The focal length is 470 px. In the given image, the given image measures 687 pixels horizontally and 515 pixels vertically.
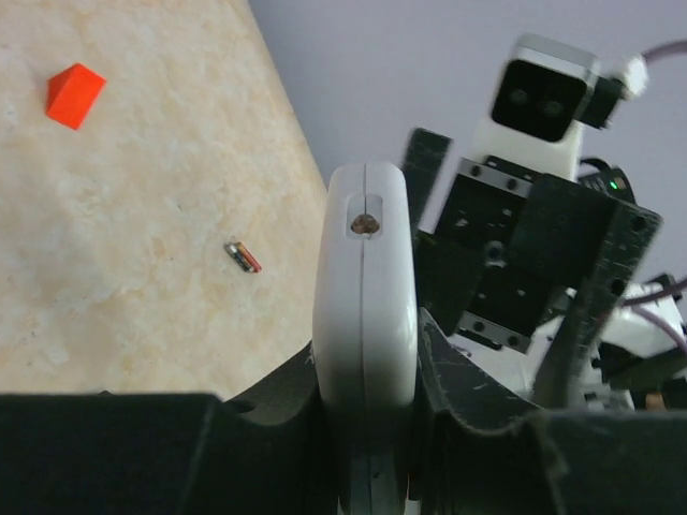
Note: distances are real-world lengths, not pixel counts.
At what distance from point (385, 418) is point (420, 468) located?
3.0 centimetres

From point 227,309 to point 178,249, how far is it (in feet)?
0.27

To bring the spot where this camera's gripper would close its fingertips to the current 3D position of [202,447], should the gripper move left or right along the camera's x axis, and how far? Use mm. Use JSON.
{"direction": "left", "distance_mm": 23}

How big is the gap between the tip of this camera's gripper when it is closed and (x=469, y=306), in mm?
121

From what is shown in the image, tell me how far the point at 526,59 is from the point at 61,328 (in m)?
0.34

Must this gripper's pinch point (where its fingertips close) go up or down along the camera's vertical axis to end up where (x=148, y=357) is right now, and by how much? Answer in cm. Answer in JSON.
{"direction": "down", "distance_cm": 6.4}

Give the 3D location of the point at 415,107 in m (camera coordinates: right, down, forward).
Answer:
(0.126, -0.258, 0.790)

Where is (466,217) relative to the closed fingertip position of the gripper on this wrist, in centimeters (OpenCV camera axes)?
(5.5, -4.1, 10.0)

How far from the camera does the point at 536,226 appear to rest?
230 millimetres

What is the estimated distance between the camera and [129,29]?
488mm

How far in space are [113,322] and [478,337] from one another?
0.28 meters

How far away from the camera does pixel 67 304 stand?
347 millimetres

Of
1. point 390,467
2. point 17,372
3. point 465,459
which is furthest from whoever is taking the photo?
point 17,372

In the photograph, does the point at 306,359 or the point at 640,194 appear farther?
the point at 640,194

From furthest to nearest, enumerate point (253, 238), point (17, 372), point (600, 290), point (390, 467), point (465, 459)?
point (253, 238)
point (17, 372)
point (600, 290)
point (390, 467)
point (465, 459)

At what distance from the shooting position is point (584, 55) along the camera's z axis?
0.704 feet

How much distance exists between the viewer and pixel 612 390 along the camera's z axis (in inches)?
19.82

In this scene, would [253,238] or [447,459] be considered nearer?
[447,459]

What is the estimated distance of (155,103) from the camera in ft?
1.61

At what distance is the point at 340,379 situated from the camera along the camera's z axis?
0.240 ft

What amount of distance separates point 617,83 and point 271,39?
2.386ft

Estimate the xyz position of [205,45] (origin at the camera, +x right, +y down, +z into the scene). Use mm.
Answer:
(-176, -272, 607)

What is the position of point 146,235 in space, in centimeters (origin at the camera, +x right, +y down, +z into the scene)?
(-17.7, -2.0, 43.2)

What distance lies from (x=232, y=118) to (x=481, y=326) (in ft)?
1.57

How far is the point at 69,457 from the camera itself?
34 mm

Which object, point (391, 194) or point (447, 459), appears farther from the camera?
point (391, 194)

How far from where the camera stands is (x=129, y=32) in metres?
0.49
